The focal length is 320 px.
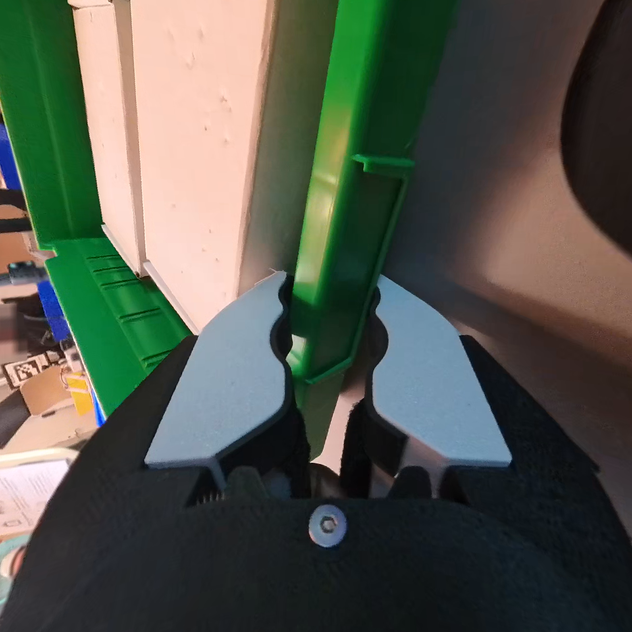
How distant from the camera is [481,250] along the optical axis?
108 mm

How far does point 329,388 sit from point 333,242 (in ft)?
0.23

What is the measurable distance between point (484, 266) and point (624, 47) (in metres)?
0.06

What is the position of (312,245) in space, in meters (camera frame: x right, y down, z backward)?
(0.000, -0.021, -0.095)

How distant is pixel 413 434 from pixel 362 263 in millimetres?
55

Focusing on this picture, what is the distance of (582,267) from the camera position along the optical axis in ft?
0.29

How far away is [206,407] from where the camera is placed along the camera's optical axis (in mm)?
75

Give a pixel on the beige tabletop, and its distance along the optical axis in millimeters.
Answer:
(531, 83), 86 millimeters

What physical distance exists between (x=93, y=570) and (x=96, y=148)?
0.28 metres

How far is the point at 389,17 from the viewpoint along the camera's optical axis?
0.207ft

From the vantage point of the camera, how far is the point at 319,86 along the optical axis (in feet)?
0.34

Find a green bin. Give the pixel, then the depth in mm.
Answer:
[376, 53], 66 mm

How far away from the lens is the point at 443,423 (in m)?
0.07

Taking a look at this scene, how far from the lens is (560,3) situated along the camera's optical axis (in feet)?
0.25

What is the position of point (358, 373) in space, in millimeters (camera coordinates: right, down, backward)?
(24, 30, -174)

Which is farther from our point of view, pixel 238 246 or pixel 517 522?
pixel 238 246

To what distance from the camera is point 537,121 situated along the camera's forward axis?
8.7cm

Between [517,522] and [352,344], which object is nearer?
[517,522]

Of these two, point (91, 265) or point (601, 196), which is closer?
point (601, 196)
